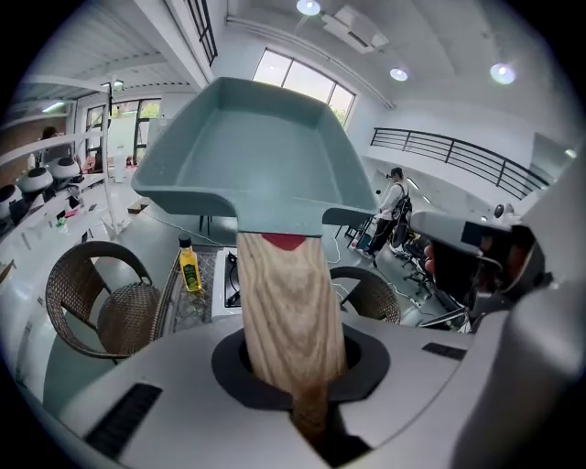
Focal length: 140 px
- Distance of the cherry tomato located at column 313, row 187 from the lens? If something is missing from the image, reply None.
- None
